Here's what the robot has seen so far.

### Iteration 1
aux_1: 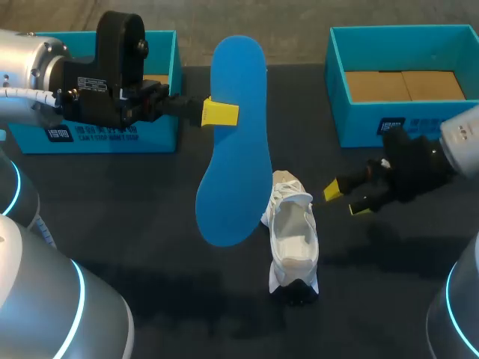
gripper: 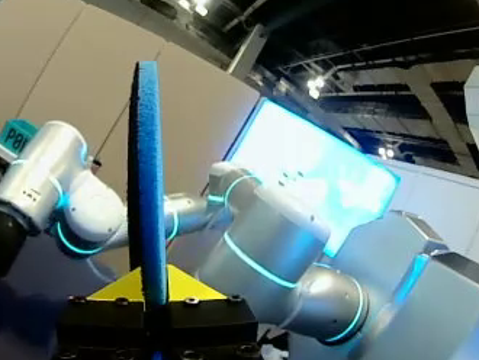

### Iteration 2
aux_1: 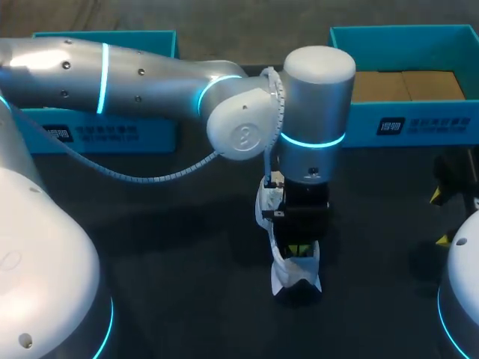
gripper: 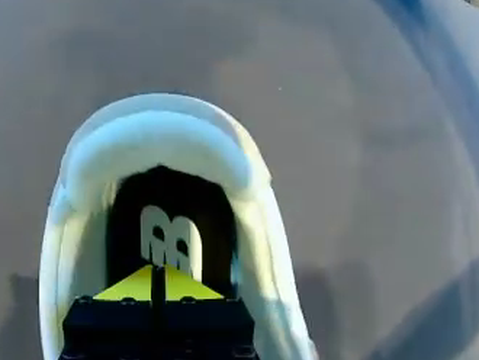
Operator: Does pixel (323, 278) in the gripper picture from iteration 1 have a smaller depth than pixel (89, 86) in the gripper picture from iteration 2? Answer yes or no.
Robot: no
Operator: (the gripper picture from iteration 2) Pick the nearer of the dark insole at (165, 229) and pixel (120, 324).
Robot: pixel (120, 324)
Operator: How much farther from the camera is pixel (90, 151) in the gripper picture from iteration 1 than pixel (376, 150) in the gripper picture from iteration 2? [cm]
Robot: 180.8 cm
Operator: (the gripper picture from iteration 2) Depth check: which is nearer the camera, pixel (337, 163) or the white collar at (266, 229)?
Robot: the white collar at (266, 229)
